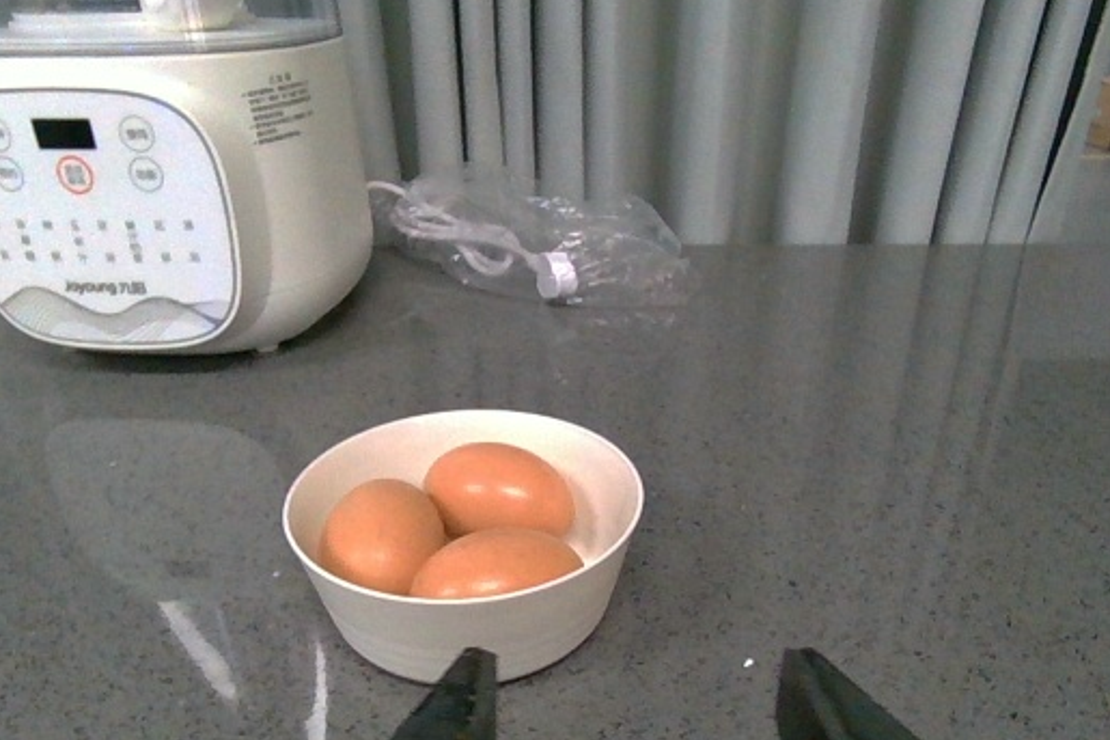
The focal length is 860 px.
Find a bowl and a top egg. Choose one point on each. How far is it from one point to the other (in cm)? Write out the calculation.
Bowl: at (533, 628), depth ≈ 25.2 cm
Top egg: at (479, 484), depth ≈ 30.3 cm
Offset across the image ≈ 4.7 cm
Depth offset = 30.3 − 25.2 = 5.1 cm
Total distance = √(offset across the image² + depth offset²) = √(4.7² + 5.1²) = 6.9 cm
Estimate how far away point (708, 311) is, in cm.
57.0
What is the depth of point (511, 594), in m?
0.237
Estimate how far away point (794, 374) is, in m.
0.481
